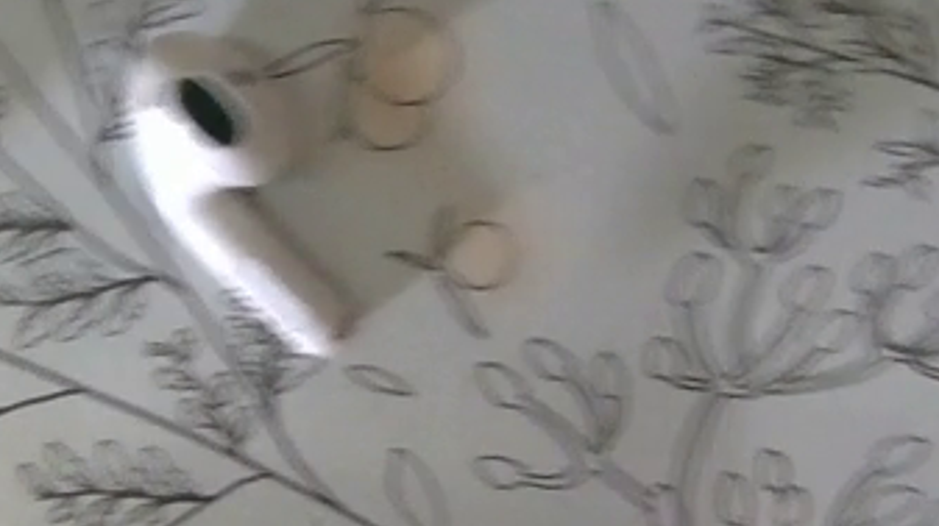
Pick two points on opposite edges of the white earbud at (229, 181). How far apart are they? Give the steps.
Real size ~ 2.7 cm
Endpoints: (190, 35), (266, 317)
Size in the image = sqrt((266 - 190)**2 + (317 - 35)**2) = 292 px
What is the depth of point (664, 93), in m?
0.104
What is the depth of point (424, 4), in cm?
10.2
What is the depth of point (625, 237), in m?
0.107
